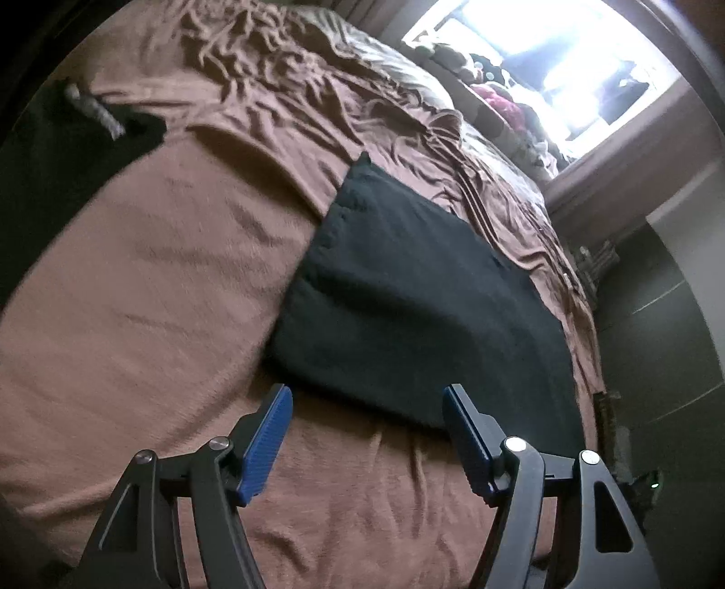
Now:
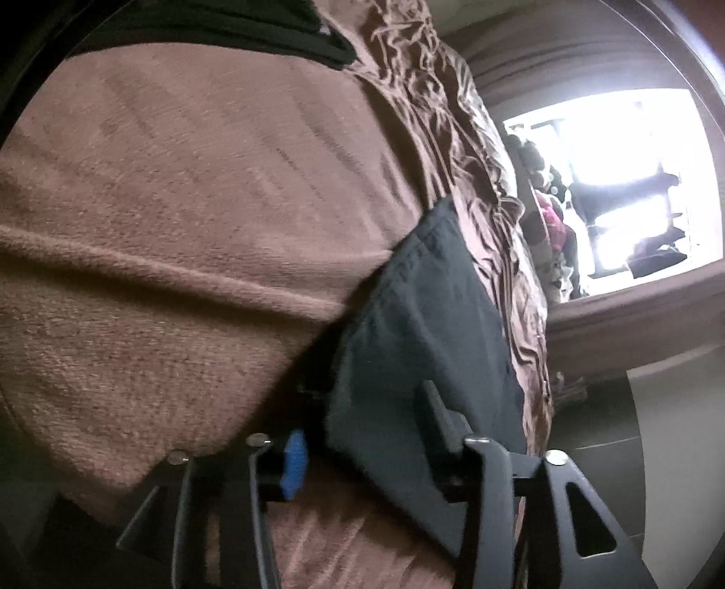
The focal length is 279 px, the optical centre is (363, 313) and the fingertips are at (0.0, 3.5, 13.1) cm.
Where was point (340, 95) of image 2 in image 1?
[168, 183]
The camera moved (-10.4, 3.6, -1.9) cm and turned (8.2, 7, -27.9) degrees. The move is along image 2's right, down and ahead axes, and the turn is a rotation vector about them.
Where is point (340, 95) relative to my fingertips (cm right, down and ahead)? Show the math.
Same point in image 1: (168, 183)
Lens distortion: too large to triangulate
Depth by eye ≈ 20.1 cm
Right of the camera ≈ -2.1 cm
Down from the camera ≈ -20.3 cm
From the fingertips = (right, down, depth) - fingertips = (-2.1, -20.3, 20.1) - (0.0, 3.5, 13.1) = (-2.1, -23.8, 7.0) cm
Would the fingertips close on that exact spot? no
